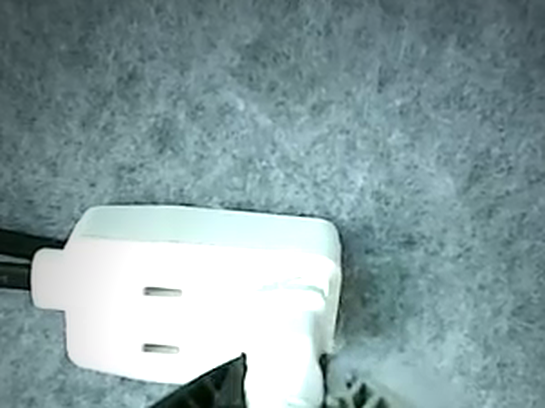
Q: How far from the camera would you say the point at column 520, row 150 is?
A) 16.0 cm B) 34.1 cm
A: A
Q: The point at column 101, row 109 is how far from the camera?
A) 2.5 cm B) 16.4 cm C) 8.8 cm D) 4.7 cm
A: B
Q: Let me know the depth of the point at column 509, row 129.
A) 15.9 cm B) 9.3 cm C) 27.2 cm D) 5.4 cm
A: A
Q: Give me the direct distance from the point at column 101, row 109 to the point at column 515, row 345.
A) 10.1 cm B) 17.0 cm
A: A
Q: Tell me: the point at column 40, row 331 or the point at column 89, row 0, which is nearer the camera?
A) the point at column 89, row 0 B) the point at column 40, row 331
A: A
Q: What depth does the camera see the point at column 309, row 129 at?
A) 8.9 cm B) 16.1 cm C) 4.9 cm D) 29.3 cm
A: B
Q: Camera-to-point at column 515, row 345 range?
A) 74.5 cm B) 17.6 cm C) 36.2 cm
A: B
